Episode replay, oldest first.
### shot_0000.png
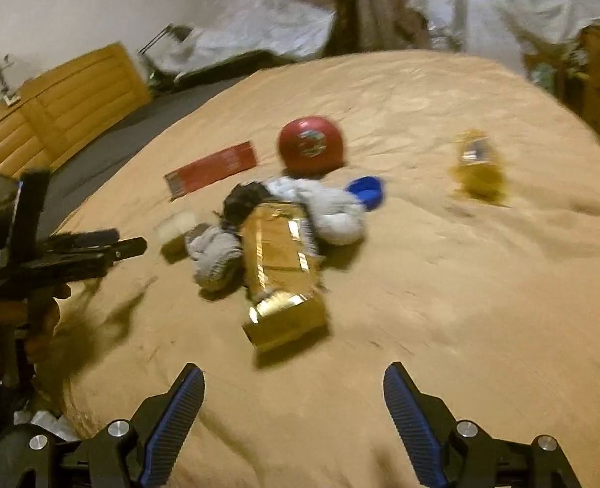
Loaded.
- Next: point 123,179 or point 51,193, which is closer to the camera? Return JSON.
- {"value": "point 123,179"}
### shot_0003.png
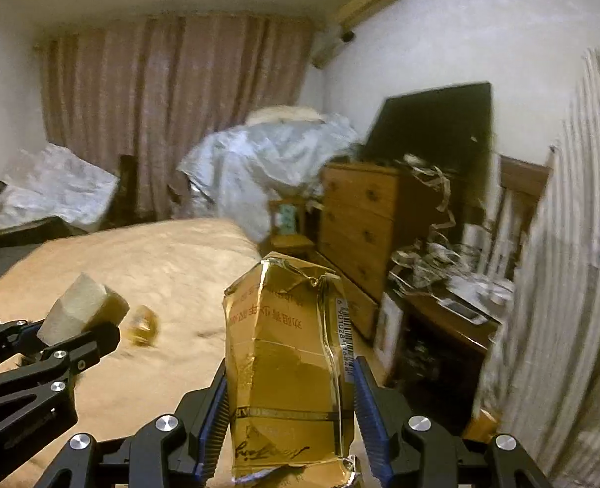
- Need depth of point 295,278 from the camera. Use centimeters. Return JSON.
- {"value_cm": 12.7}
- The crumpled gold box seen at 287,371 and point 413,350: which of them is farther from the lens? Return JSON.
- {"value": "point 413,350"}
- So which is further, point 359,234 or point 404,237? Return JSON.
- {"value": "point 359,234"}
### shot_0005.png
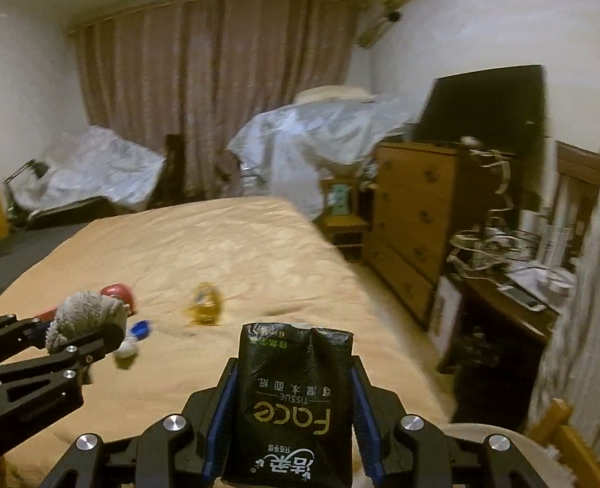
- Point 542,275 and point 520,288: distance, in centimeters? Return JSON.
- {"value_cm": 10.2}
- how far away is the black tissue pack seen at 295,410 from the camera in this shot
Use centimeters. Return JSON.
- {"value_cm": 9.0}
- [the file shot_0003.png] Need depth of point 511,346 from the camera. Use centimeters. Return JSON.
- {"value_cm": 54.9}
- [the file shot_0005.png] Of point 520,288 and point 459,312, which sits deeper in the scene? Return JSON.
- {"value": "point 459,312"}
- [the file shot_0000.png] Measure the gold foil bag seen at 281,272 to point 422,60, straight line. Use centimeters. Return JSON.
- {"value_cm": 104.9}
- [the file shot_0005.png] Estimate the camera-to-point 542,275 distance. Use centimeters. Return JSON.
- {"value_cm": 74.4}
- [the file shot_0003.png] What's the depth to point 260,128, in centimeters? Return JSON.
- {"value_cm": 234.2}
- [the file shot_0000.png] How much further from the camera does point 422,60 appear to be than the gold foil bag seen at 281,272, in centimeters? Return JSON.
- {"value_cm": 67.1}
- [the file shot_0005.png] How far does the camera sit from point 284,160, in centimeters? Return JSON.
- {"value_cm": 210.0}
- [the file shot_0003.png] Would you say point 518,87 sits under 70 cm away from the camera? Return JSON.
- {"value": false}
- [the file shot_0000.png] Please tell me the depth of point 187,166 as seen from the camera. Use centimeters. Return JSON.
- {"value_cm": 39.0}
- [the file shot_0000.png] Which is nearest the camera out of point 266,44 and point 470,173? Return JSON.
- {"value": "point 470,173"}
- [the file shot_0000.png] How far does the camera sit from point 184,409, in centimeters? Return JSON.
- {"value_cm": 8.7}
